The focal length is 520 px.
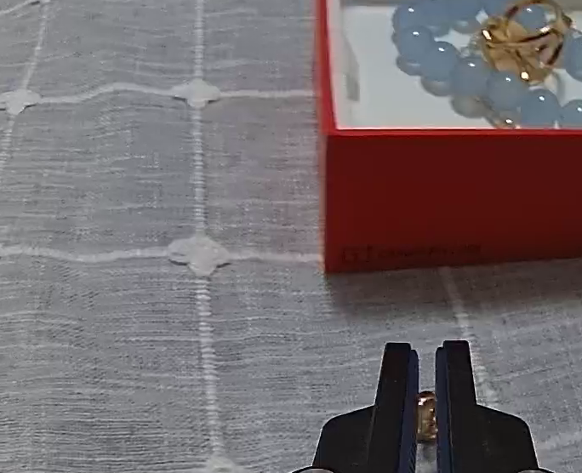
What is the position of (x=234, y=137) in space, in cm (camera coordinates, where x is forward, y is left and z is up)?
(20.7, 2.0, 3.3)

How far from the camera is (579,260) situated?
17.4cm

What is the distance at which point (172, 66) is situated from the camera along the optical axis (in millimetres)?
230

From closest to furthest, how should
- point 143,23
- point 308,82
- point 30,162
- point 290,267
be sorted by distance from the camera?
point 290,267 → point 30,162 → point 308,82 → point 143,23

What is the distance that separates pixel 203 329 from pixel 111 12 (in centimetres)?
15.9

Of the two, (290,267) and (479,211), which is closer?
(479,211)

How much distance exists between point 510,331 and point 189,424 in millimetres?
89

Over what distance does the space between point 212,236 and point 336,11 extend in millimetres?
75

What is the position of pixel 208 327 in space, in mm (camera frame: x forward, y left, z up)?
(164, 23, -24)

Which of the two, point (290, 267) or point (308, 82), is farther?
point (308, 82)

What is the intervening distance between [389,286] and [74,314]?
0.294 ft

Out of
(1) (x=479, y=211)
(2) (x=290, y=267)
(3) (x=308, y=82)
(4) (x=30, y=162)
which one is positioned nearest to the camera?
(1) (x=479, y=211)

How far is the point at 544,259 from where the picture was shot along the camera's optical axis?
175mm

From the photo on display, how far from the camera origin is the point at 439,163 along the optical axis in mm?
142

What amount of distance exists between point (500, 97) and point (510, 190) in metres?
0.025

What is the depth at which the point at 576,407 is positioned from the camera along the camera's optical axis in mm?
146

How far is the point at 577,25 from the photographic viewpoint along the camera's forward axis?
0.175 metres

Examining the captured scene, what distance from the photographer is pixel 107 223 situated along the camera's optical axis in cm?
18.5

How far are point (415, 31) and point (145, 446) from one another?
13.3cm

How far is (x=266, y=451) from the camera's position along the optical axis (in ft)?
0.471

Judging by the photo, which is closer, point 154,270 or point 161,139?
point 154,270

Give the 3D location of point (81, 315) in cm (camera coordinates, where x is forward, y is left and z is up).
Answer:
(16.6, 6.0, -2.2)

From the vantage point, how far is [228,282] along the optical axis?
17.3 cm
